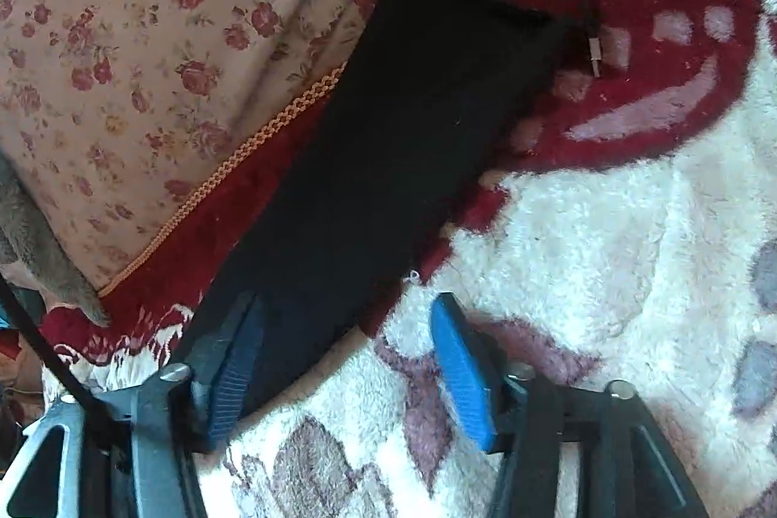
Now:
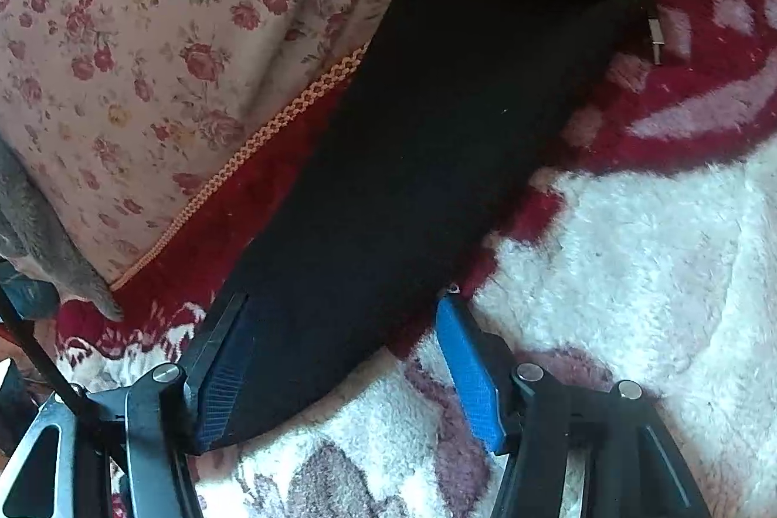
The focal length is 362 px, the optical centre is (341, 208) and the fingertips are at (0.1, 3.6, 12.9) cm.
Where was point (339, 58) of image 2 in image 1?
[319, 76]
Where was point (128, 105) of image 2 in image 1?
[125, 115]
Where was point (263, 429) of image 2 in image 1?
[250, 411]
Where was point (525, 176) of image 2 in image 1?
[475, 177]
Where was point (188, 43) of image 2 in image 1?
[184, 60]
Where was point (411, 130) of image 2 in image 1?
[380, 140]
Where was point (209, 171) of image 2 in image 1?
[199, 178]
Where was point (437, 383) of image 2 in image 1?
[402, 357]
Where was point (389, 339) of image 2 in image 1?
[359, 319]
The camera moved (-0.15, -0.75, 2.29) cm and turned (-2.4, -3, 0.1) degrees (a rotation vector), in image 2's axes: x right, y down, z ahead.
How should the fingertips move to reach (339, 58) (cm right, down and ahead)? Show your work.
Match in image 1: (319, 76)
Lens distortion: small
Without the rotation = (319, 76) rotated by (2.4, 3, -0.1) degrees = (338, 59)
Parallax in x = 338 - 339 = -1 px, too small to triangulate
Depth by eye ≈ 18.5 cm
Right of the camera ≈ -0.1 cm
Down from the camera ≈ -8.2 cm
From the fingertips = (right, down, depth) - fingertips = (-0.1, -8.2, 18.5) - (0.1, 3.6, 12.9) = (-0.2, -11.8, 5.6) cm
Between the fingers? no
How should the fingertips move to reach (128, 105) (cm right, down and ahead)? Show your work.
Match in image 1: (125, 115)
Lens distortion: too large to triangulate
Depth by eye ≈ 23.4 cm
Right of the camera ≈ -16.3 cm
Down from the camera ≈ -7.9 cm
From the fingertips = (right, down, depth) - fingertips = (-16.3, -7.9, 23.4) - (0.1, 3.6, 12.9) = (-16.4, -11.5, 10.5) cm
Between the fingers? no
